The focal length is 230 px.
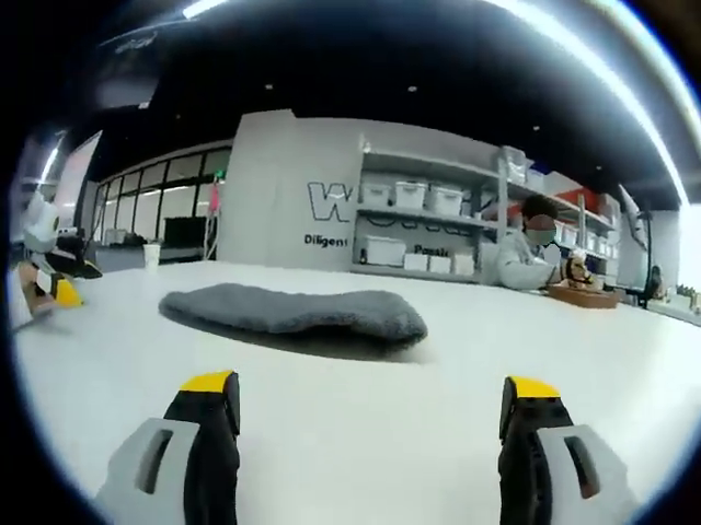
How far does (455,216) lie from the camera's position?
2.01 metres

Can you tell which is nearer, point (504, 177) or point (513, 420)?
point (513, 420)

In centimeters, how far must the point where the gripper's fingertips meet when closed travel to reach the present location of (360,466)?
6.3

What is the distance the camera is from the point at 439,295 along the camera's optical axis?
650 mm

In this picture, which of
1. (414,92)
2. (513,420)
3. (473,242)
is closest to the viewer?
(513,420)

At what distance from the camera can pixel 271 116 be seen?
2352 millimetres

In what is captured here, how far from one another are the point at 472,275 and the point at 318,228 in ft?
6.03

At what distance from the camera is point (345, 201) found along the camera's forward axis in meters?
2.64

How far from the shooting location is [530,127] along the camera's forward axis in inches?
77.37

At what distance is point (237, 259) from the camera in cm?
255.5

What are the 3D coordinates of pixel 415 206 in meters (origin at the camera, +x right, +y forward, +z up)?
(0.468, 2.018, 0.614)

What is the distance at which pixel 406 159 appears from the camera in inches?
79.81

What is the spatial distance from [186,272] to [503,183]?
262.6 centimetres

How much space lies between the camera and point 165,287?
1.307ft

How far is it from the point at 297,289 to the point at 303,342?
31.8 centimetres

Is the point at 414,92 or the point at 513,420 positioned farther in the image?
the point at 414,92

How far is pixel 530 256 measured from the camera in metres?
1.05

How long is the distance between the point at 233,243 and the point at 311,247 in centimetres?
99.9

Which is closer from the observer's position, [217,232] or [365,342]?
[365,342]

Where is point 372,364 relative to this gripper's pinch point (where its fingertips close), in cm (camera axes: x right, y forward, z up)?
(-0.2, 9.9, -3.9)

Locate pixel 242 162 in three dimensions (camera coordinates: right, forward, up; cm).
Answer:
(-153.4, 239.3, 140.5)

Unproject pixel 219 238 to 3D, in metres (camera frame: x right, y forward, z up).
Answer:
(-1.808, 2.477, 0.433)

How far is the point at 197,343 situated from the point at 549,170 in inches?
174.62

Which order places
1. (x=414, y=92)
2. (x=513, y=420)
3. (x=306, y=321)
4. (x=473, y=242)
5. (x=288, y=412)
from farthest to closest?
(x=473, y=242), (x=414, y=92), (x=306, y=321), (x=288, y=412), (x=513, y=420)

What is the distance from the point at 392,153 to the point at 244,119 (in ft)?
6.94

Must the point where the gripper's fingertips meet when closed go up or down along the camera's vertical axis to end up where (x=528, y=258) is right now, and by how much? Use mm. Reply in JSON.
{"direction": "up", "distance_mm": 138}

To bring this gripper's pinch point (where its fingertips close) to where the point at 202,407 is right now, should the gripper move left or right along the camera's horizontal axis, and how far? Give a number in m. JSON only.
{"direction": "left", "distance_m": 0.079}
